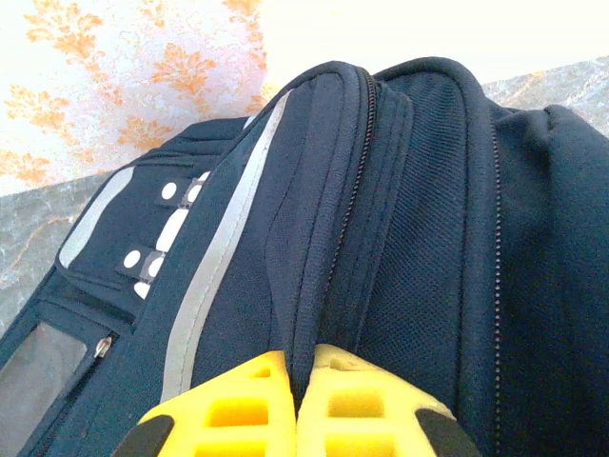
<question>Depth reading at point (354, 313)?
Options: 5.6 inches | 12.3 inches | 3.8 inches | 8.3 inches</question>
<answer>3.8 inches</answer>
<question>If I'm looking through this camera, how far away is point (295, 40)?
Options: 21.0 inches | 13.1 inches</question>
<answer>13.1 inches</answer>
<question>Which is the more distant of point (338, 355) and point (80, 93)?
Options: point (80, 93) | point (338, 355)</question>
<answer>point (80, 93)</answer>
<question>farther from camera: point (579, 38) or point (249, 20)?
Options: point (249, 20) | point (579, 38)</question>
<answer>point (579, 38)</answer>
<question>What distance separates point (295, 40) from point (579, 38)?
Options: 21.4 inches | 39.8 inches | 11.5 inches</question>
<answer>11.5 inches</answer>
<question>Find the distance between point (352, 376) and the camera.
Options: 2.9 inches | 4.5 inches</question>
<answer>2.9 inches</answer>
